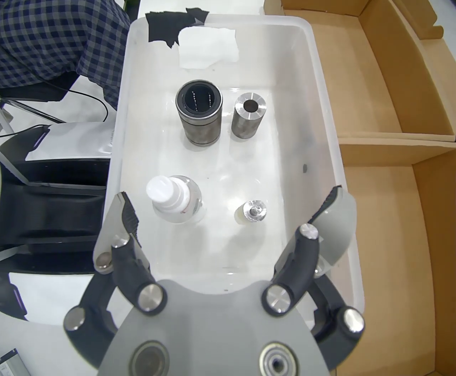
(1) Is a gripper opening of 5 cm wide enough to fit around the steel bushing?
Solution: Yes
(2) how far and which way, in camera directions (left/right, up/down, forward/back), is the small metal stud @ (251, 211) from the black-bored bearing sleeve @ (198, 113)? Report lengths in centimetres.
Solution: right 6; down 10; forward 0
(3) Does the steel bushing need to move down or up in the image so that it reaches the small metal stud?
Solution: down
